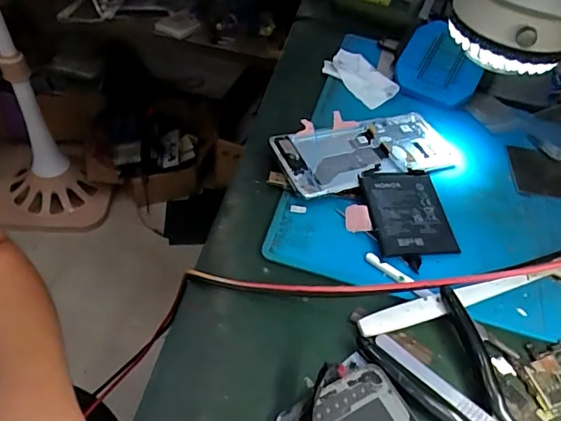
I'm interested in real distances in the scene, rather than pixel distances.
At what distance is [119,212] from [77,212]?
0.103 metres

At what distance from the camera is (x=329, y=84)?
0.474 metres

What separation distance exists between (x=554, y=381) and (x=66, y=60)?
1376 mm

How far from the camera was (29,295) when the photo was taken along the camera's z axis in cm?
32.7

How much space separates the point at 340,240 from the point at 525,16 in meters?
0.189

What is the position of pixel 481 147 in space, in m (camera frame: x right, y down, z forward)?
(0.189, -0.059, 0.444)

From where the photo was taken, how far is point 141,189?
1241 millimetres

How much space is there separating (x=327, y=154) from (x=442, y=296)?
6.13 inches

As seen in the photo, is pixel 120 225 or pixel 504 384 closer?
pixel 504 384

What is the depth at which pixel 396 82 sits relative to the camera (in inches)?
19.01

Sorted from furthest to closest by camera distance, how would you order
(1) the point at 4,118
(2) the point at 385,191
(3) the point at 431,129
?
1. (1) the point at 4,118
2. (3) the point at 431,129
3. (2) the point at 385,191

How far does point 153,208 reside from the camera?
125.7 centimetres

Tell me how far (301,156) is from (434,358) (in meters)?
0.190

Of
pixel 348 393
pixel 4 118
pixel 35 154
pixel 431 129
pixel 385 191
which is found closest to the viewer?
pixel 348 393

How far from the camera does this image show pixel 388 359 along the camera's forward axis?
29.9 centimetres

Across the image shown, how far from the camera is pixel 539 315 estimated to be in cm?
34.0

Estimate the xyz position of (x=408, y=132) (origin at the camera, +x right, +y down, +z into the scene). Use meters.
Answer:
(0.120, -0.073, 0.442)

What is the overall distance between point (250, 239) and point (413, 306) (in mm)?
124

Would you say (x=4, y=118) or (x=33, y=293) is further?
(x=4, y=118)

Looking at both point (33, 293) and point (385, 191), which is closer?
point (33, 293)

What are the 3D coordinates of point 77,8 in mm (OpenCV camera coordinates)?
(-410, -410, 975)

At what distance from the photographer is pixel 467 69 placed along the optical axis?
1.591 ft

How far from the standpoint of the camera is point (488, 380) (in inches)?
11.75
